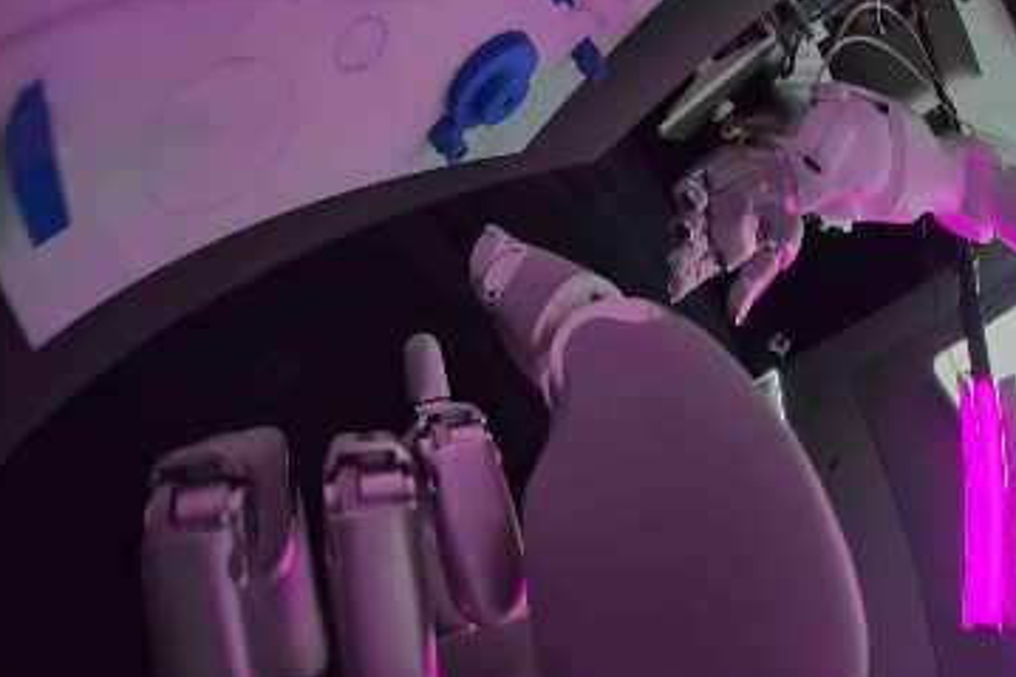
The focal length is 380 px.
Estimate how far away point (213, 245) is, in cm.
14.4
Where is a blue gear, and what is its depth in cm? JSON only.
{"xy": [488, 83], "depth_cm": 19.0}
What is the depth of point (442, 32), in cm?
14.3
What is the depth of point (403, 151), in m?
0.21
